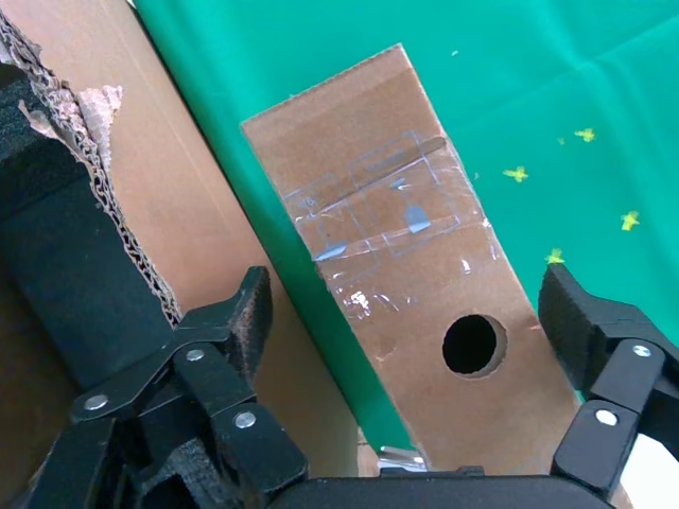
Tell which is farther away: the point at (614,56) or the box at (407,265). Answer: The point at (614,56).
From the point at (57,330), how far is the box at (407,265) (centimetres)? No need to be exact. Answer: 37 centimetres.
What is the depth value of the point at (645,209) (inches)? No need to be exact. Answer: 15 inches.
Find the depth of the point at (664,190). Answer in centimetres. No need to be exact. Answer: 37 centimetres.
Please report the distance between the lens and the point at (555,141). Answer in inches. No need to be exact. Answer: 14 inches.
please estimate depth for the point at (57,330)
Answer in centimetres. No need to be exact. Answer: 40 centimetres.
